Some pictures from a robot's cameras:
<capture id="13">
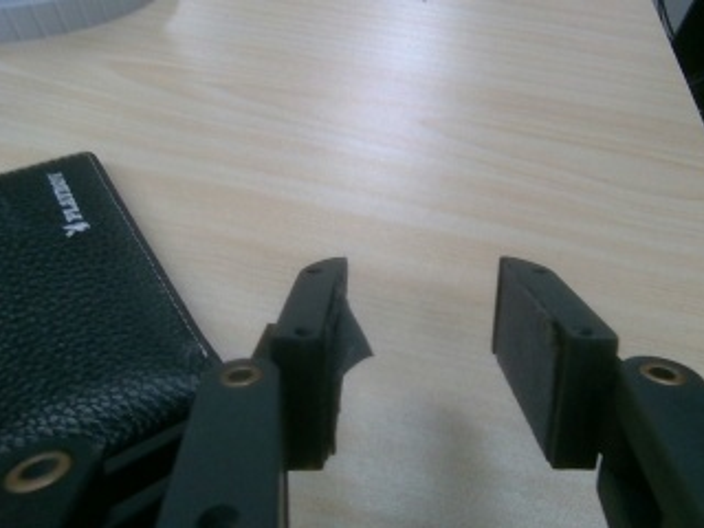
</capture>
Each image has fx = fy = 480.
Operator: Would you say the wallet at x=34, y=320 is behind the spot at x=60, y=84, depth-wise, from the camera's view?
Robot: No
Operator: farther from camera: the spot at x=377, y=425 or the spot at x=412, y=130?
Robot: The spot at x=412, y=130 lies farther out.
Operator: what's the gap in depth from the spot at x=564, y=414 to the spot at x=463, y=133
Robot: 12.3 centimetres, approximately.
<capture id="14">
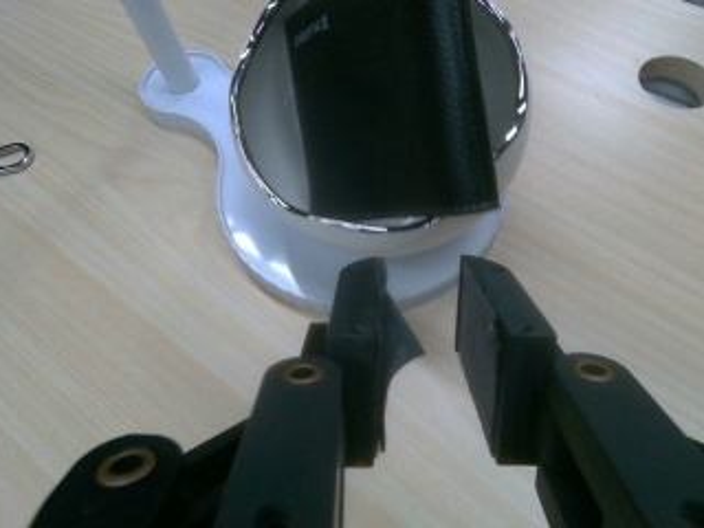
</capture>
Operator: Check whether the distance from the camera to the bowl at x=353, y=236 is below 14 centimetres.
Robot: No
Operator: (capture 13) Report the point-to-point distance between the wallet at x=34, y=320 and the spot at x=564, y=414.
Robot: It comes to 11.8 centimetres.
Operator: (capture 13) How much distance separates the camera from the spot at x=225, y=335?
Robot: Roughly 13.3 centimetres from the viewpoint.
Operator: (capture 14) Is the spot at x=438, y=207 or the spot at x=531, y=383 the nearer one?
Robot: The spot at x=531, y=383 is in front.
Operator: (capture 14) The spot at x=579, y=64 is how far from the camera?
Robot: Depth: 31.9 centimetres.
